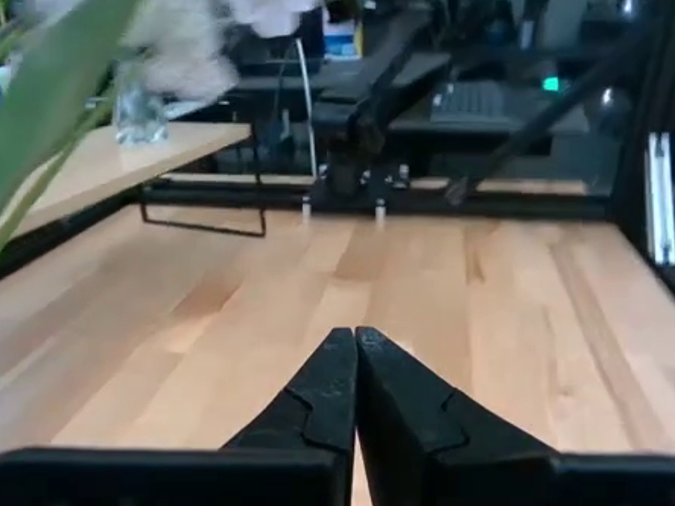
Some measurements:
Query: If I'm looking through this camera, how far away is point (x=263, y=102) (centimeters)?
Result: Approximately 105.2 centimeters.
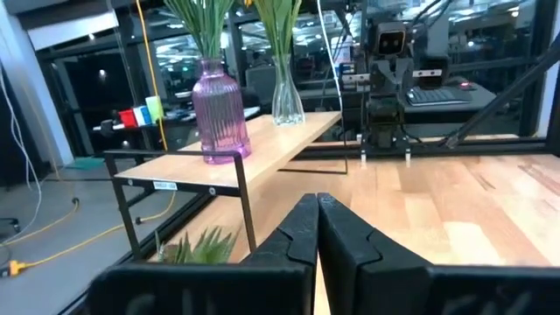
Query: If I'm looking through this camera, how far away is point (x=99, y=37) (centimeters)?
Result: Approximately 378.5 centimeters.
